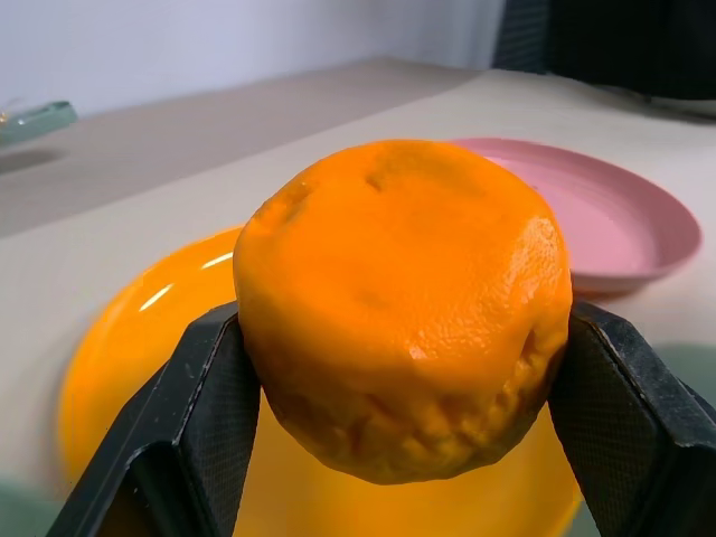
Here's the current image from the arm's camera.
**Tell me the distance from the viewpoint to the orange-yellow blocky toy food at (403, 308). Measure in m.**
0.068 metres.

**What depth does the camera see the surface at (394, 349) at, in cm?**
6.4 centimetres.

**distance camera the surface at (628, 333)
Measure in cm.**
7.2 centimetres.

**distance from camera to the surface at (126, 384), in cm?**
16.8 centimetres.

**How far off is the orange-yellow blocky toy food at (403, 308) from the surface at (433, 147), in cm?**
4.0 centimetres.

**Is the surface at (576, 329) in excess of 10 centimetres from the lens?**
No.

